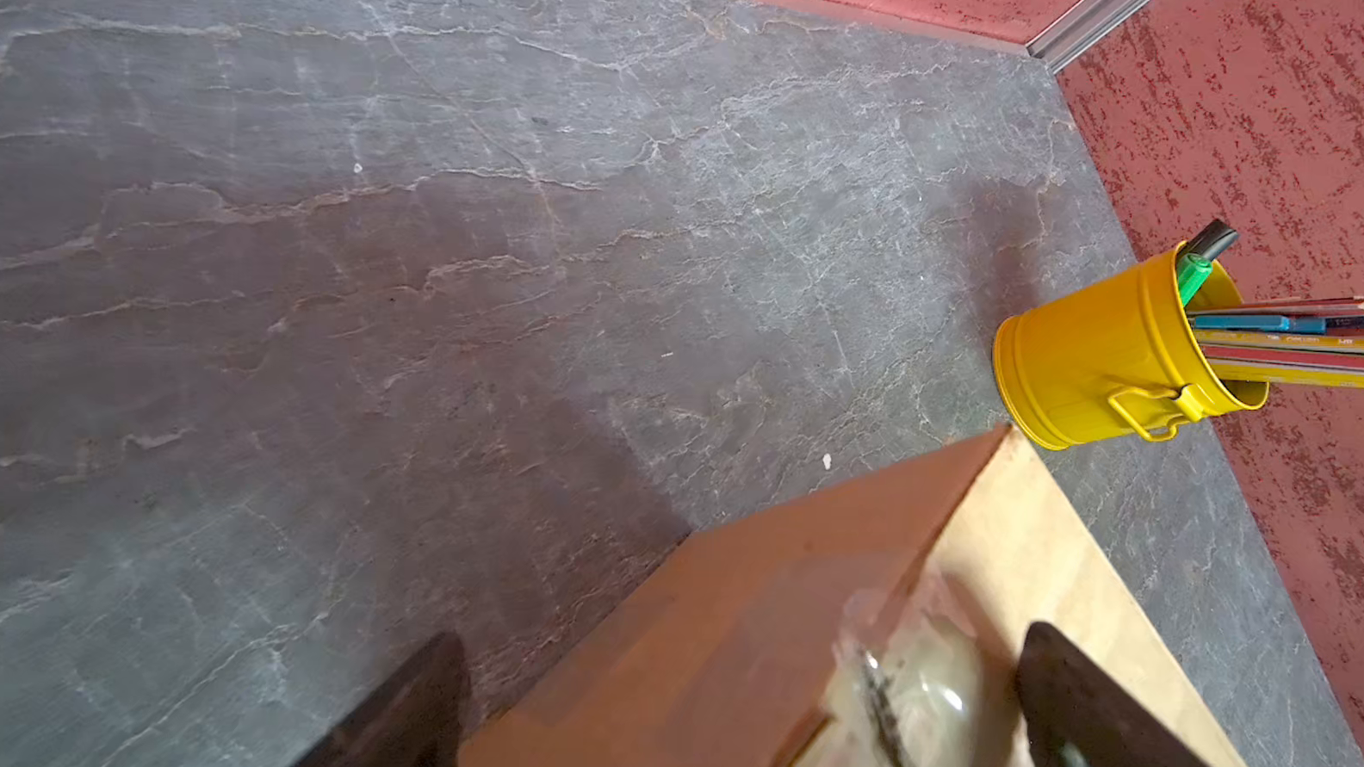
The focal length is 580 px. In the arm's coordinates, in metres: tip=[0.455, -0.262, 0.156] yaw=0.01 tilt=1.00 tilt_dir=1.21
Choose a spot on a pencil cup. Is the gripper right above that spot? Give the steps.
Pencil cup: at (1101, 366)
Going straight down, the gripper lands at: (737, 665)
Offset right in the picture ≈ 0.285 m
Offset up in the picture ≈ 0.128 m
Picture right, in the arm's axes = (cos(yaw), sin(yaw)) = (cos(0.01), sin(0.01)) = (1.000, 0.010)
Picture up, in the arm's axes = (-sin(yaw), cos(yaw)) = (-0.010, 1.000)
Move = offset right × picture right + offset up × picture up = 0.285 × (1.000, 0.010) + 0.128 × (-0.010, 1.000) = (0.284, 0.131) m
Target = tip + move = (0.455, -0.262) + (0.284, 0.131) = (0.739, -0.131) m
Length of the move = √(0.284² + 0.131²) = 0.313 m
Lined up (within 0.02 m)? 0.313 ≥ 0.02, so no
